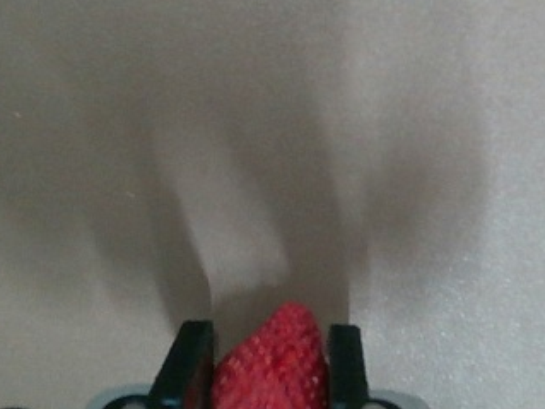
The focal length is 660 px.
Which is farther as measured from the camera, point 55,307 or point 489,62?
point 55,307

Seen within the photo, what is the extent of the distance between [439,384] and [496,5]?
0.09 metres

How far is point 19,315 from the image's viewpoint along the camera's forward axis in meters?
0.17

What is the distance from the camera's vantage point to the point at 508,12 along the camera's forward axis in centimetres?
14.0

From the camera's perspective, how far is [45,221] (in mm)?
165

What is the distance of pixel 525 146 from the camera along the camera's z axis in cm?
14.8

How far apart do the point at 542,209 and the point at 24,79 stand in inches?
4.91

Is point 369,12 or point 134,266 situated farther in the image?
point 134,266

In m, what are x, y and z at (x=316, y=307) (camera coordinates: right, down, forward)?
(0.011, 0.025, 0.164)

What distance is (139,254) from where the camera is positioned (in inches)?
6.50

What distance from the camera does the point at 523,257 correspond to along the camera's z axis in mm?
156

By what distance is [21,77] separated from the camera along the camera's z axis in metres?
0.15

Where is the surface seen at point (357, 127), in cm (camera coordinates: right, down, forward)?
(2.0, -1.8, 15.1)

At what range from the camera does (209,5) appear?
0.15 meters

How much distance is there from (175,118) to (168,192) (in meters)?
0.02

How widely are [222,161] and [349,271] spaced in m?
0.04

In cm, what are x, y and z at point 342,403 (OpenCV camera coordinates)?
(1.4, 3.8, 13.0)

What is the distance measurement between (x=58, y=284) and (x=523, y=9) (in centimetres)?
12.8

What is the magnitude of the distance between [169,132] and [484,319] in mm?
88

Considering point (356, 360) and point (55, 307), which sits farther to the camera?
point (55, 307)

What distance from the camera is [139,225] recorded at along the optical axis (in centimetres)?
16.3
